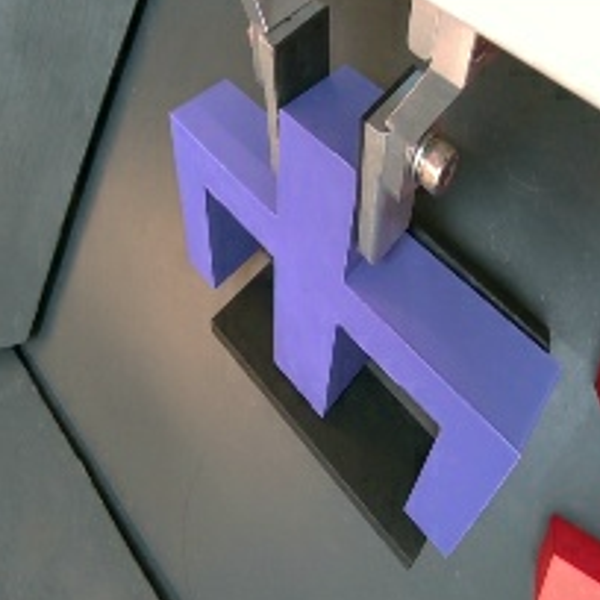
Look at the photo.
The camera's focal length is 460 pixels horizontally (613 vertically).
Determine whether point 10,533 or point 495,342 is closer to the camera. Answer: point 495,342
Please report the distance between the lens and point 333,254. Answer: 14.4 centimetres
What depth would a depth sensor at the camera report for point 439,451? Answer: 14.7 centimetres
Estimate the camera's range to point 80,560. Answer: 29.6 centimetres
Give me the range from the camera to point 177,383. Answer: 28.4 centimetres
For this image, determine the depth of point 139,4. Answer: 28.8 centimetres
